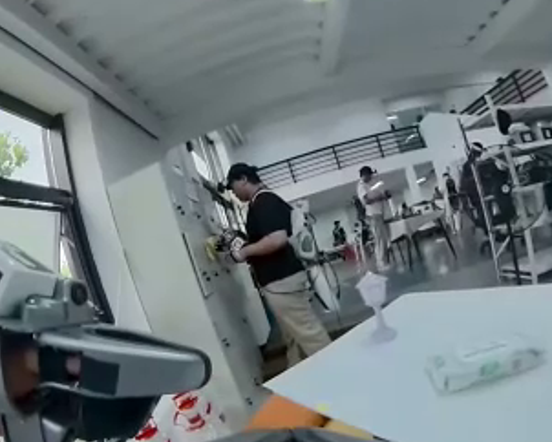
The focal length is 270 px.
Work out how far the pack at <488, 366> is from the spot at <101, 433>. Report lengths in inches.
~21.0 in
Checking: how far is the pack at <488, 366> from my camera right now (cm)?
~33.8 cm
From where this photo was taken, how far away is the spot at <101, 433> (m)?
~0.154 m
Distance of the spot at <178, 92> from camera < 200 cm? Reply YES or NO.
NO
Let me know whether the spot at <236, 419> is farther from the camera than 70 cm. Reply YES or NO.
YES
